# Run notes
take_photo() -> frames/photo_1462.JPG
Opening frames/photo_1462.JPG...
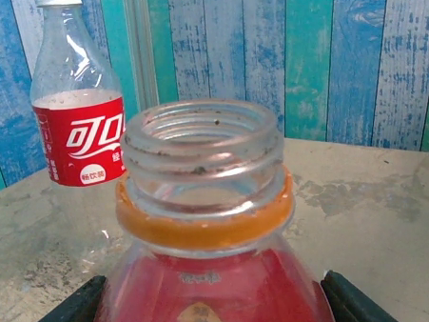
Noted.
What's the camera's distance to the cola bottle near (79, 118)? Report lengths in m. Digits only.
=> 0.277
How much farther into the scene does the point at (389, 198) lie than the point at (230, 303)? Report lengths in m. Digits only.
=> 0.400
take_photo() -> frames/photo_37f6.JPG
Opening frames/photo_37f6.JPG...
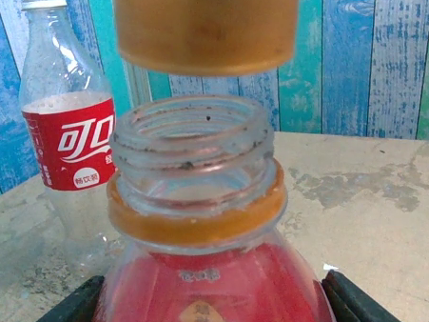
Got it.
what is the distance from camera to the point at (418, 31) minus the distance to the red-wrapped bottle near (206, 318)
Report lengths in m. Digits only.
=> 0.516
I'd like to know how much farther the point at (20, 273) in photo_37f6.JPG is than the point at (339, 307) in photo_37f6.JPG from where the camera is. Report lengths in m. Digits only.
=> 0.289
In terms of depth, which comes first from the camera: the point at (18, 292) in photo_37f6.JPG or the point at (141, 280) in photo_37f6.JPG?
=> point at (141, 280) in photo_37f6.JPG
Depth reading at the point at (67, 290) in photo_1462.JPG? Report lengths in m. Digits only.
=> 0.339
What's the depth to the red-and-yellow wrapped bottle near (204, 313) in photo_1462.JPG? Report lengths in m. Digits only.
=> 0.059
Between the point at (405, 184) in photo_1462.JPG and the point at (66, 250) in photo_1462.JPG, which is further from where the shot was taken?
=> point at (405, 184) in photo_1462.JPG
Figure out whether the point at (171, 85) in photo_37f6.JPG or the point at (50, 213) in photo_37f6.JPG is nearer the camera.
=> point at (50, 213) in photo_37f6.JPG
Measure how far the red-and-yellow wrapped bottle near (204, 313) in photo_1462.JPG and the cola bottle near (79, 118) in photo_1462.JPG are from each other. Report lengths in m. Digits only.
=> 0.246
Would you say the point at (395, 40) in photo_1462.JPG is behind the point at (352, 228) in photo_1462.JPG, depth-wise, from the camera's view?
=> yep
